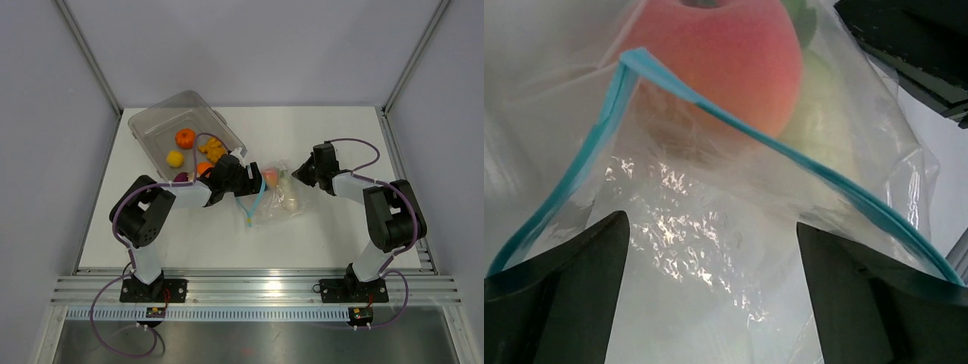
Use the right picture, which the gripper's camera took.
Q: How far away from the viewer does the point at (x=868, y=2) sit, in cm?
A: 18.9 cm
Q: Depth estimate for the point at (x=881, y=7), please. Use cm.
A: 18.7 cm
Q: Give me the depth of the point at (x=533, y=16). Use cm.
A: 13.7 cm
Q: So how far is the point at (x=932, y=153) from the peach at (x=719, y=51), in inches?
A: 14.1 in
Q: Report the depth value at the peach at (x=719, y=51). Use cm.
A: 13.7 cm
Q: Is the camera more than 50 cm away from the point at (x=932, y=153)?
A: No
